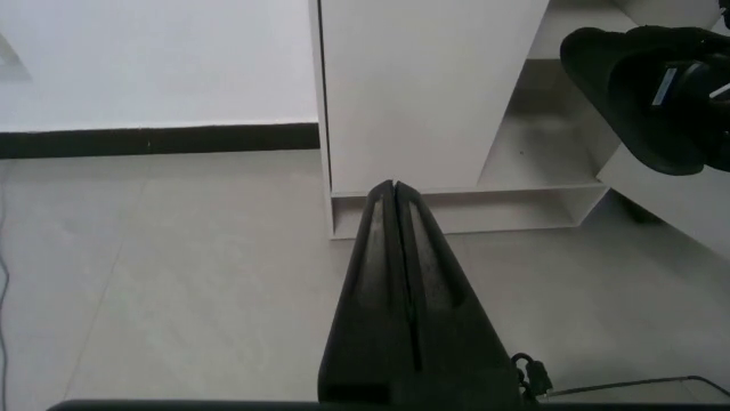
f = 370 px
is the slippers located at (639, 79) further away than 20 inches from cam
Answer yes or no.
no
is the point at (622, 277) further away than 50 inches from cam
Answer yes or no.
no
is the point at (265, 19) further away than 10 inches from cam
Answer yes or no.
yes
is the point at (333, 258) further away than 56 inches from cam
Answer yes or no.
no
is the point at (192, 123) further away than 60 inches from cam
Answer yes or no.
no
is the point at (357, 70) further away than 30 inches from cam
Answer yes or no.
no
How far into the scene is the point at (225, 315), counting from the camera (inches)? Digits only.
23.0
